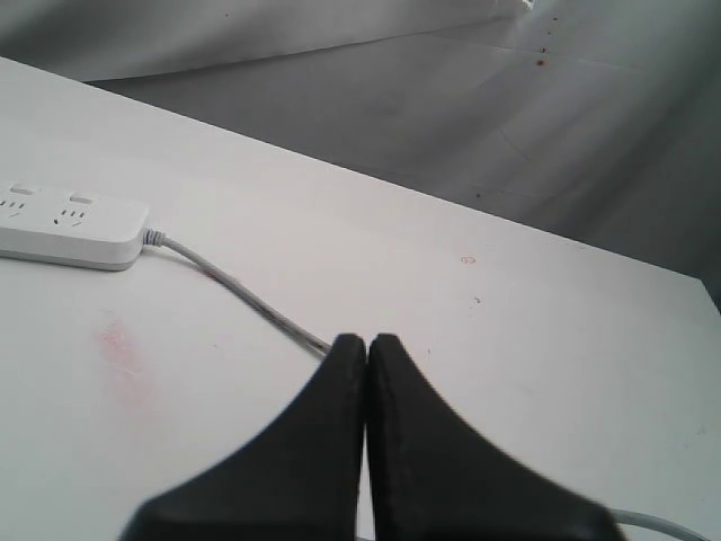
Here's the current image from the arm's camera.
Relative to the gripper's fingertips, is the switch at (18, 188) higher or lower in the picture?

higher

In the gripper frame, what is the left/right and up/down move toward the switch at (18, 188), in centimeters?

26.4 cm left; 3.7 cm down

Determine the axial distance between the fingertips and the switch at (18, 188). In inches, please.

12.9 in

